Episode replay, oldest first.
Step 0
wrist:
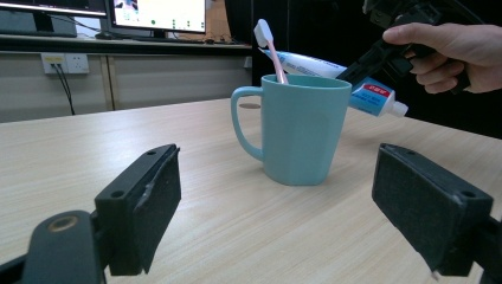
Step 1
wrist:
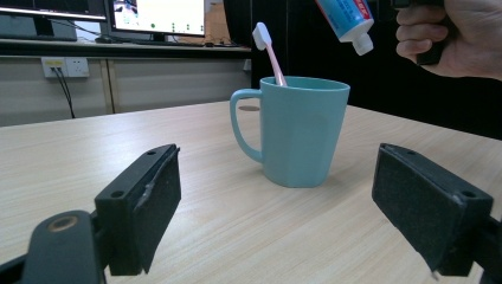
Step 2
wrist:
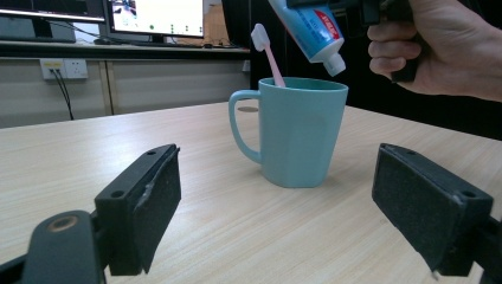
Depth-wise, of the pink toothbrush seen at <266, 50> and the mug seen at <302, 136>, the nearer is the mug.
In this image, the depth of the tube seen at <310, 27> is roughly 238 mm.
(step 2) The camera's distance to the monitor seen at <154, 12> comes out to 1589 mm.
